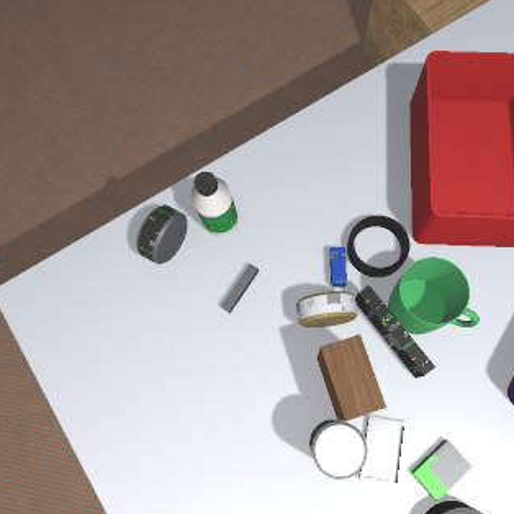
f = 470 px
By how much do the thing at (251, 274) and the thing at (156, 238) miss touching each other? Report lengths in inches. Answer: 4
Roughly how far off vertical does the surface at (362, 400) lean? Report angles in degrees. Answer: 90
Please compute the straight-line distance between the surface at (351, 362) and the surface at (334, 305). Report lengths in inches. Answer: 4
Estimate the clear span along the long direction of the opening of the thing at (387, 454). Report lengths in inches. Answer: 3
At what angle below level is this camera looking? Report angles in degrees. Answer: 71
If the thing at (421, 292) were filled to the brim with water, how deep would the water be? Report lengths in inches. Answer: 4
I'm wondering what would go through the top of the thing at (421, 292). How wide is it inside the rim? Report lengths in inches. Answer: 4
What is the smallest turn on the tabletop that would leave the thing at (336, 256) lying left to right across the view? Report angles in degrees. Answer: 90
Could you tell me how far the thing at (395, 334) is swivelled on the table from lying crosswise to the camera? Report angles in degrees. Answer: 55
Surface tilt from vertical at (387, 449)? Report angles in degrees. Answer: 90
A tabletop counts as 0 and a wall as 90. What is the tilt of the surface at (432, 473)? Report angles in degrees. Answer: 0
